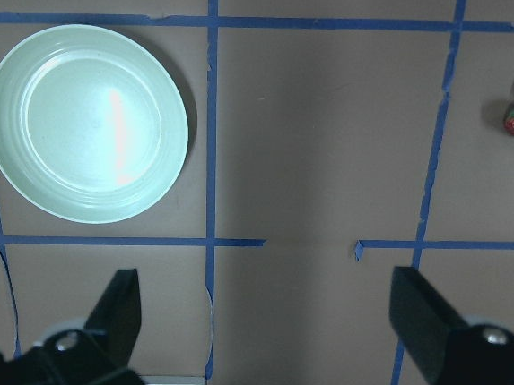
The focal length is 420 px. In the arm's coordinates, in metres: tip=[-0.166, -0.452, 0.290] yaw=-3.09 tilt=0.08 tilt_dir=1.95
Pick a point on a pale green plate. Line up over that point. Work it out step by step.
Pale green plate: at (86, 120)
Where the gripper would land: (243, 135)
Offset right in the picture: about -0.161 m
Offset up in the picture: about 0.020 m
Picture right, in the arm's axes = (cos(yaw), sin(yaw)) = (cos(-3.09), sin(-3.09)) = (-0.999, -0.052)
Picture up, in the arm's axes = (-sin(yaw), cos(yaw)) = (0.052, -0.999)
Move = offset right * picture right + offset up * picture up = -0.161 * (-0.999, -0.052) + 0.020 * (0.052, -0.999) = (0.162, -0.012) m
New position = tip + move = (-0.166, -0.452) + (0.162, -0.012) = (-0.004, -0.464) m
Distance to move = sqrt(0.162^2 + (-0.012)^2) = 0.162 m
Lined up already (within 0.02 m)? 0.162 >= 0.02, so no
